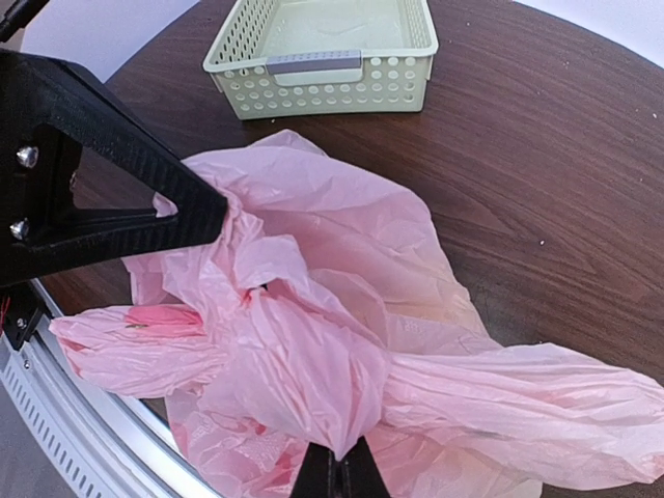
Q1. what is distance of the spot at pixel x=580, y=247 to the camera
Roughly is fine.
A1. 25 centimeters

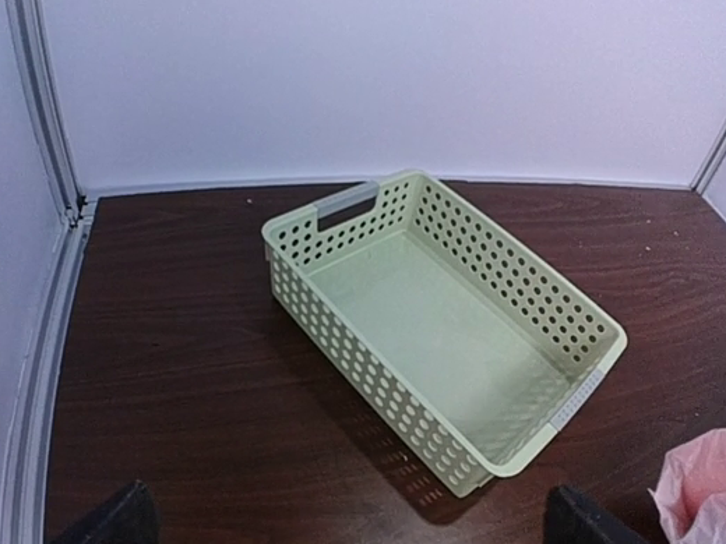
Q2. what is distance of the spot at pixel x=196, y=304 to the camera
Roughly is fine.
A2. 44 centimeters

